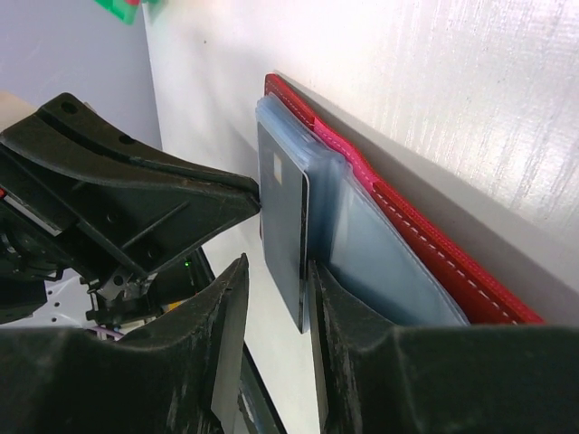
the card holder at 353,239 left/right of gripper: Right.
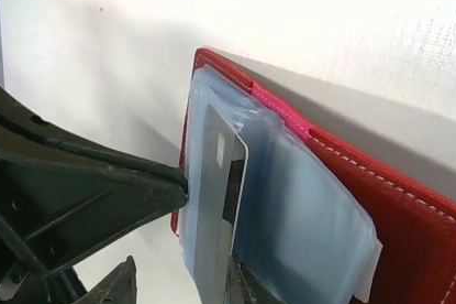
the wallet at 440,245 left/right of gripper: Right.
